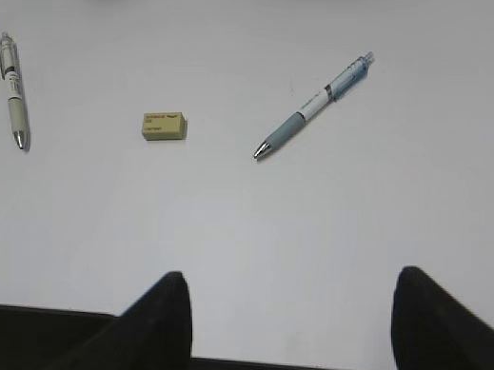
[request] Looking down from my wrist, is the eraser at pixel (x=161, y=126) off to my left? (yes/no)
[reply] yes
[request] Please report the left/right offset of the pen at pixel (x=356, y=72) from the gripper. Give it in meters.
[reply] right by 0.060 m
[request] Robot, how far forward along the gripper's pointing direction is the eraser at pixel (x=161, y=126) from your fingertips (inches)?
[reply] 11.1 in
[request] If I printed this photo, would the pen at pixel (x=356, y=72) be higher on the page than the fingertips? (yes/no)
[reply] yes
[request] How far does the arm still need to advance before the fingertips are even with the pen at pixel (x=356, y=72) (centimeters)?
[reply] 31.5 cm
